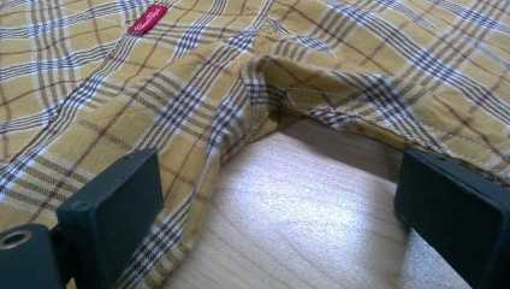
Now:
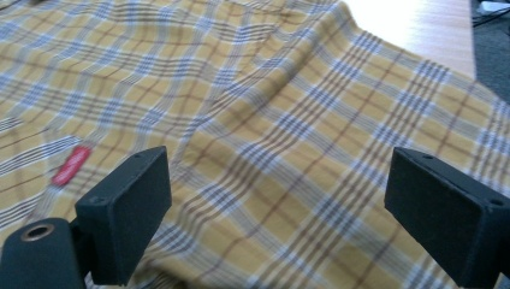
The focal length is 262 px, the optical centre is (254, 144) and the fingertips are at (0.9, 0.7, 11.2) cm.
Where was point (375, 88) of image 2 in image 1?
out of view
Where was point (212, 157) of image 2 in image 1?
[301, 12]
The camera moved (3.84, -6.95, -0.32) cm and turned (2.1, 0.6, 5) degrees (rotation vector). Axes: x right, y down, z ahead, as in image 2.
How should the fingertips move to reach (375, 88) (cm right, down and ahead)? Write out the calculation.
Match in image 1: out of view, so can't triangulate
Estimated depth ≈ 16.8 cm
Right of the camera = (x - centre x) * depth / focal length = (375 - 254) * 16.8 / 262 = 7.8 cm
Down from the camera = (y - centre y) * depth / focal length = (88 - 144) * 16.8 / 262 = -3.6 cm
From the fingertips = (right, down, depth) - fingertips = (7.8, -3.6, 16.8) - (0.9, 0.7, 11.2) = (6.9, -4.3, 5.6) cm
Between the fingers? no
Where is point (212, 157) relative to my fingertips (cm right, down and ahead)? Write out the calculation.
Match in image 1: (301, 12)
Lens distortion: small
With the camera's turn undone = (301, 12) rotated by (-2.1, -0.6, -5) degrees = (286, 21)
Shift in y = 21 - 157 = -136 px
Pixels from centre = 21 - 144 = -123 px
Depth = (focal length * move down - pixels from centre * move ahead) / shift = (262 * (-6.95) - (-123) * (-0.32)) / (-136) = (-1820.9 - 39.36) / (-136) = -1860.26 / (-136) = 13.7 cm
Right of the camera = (x - centre x) * depth / focal length = (212 - 254) * 13.7 / 262 = -2.2 cm
Down from the camera = (y - centre y) * depth / focal length = (157 - 144) * 13.7 / 262 = 0.7 cm
From the fingertips = (right, down, depth) - fingertips = (-2.2, 0.7, 13.7) - (0.9, 0.7, 11.2) = (-3.1, 0.0, 2.5) cm
Between the fingers? no
